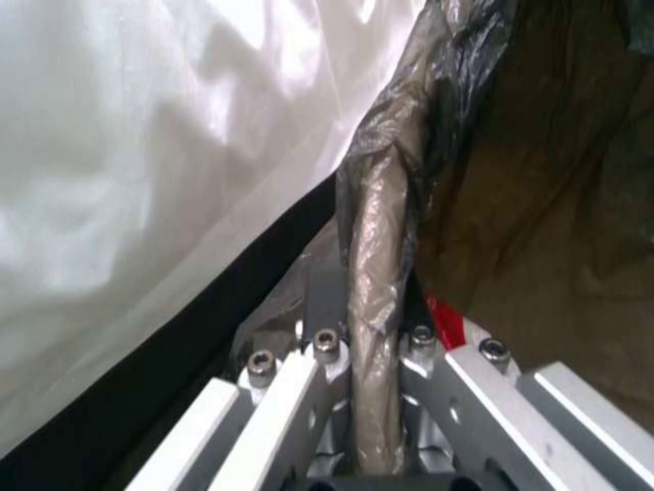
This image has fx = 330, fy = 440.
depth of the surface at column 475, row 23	12 cm.
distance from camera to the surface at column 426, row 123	12 cm.
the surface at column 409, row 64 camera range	12 cm.
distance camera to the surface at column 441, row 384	9 cm.
